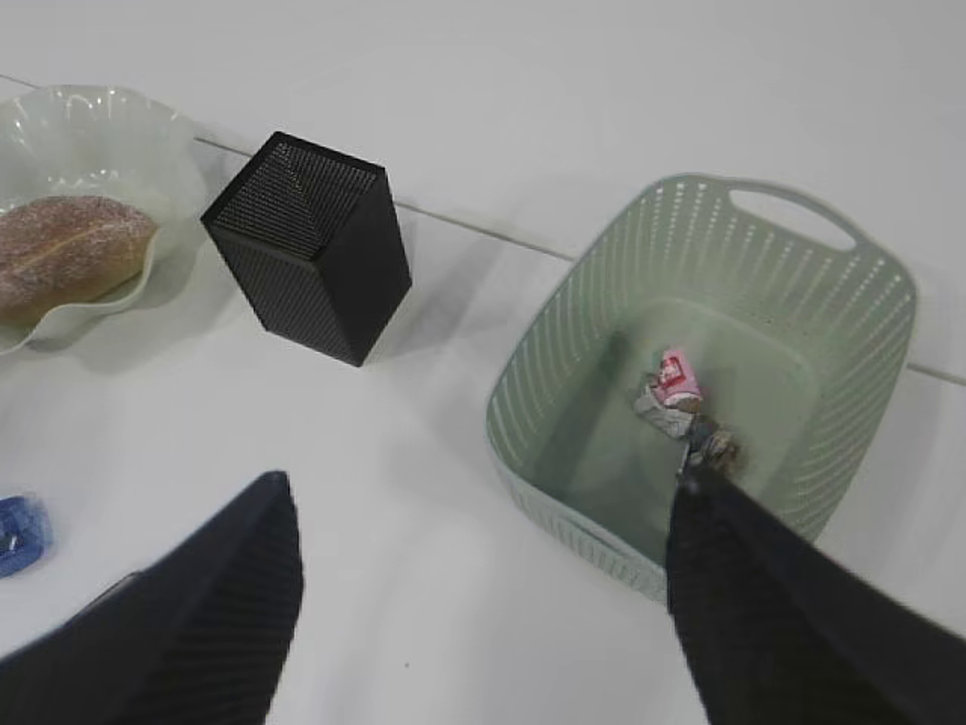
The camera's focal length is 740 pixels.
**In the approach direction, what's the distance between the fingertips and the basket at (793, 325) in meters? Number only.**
0.296

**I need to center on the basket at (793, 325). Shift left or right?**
right

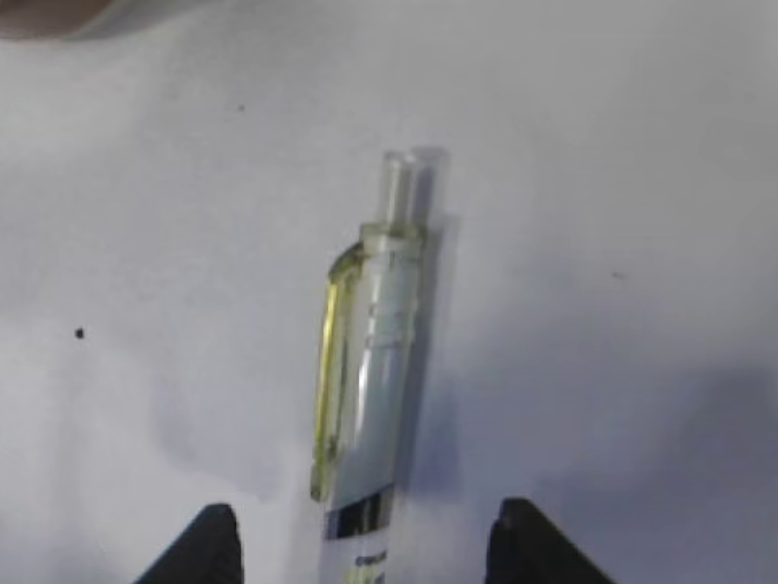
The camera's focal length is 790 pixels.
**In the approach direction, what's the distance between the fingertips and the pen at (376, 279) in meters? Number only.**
0.022

